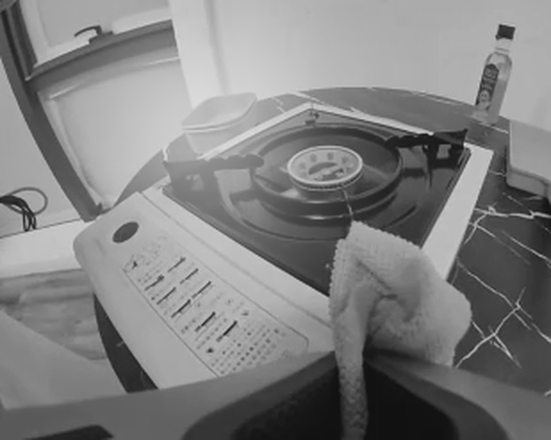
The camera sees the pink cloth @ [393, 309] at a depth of 7.6 cm.
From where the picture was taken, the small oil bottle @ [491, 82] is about 38.7 cm away.
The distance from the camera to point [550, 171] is 29.6 cm.
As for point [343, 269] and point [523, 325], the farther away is point [523, 325].
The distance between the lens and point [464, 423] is 3.5 cm.
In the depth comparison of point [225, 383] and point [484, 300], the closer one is point [225, 383].
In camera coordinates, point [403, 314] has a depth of 7.4 cm.
